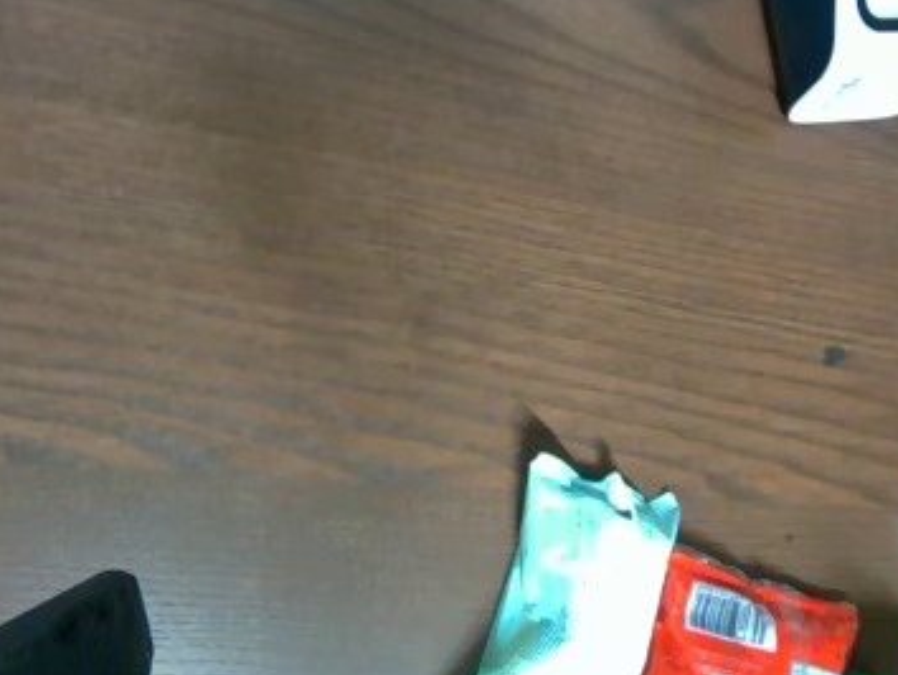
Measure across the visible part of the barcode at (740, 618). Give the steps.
Actual size ~ 4.0 cm
Edge pixels: (688, 604), (771, 627)
Size in pixels = sqrt((771 - 688)**2 + (627 - 604)**2) = 86 px
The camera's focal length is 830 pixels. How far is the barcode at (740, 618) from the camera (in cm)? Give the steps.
Distance from the camera = focal length * actual size / size in pixels = 830 * 4.0 / 86 = 38.6 cm
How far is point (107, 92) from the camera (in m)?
0.339
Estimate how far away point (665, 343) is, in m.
0.403
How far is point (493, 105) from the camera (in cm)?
39.1
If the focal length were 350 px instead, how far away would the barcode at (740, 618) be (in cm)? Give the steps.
Distance from the camera = focal length * actual size / size in pixels = 350 * 4.0 / 86 = 16.3 cm
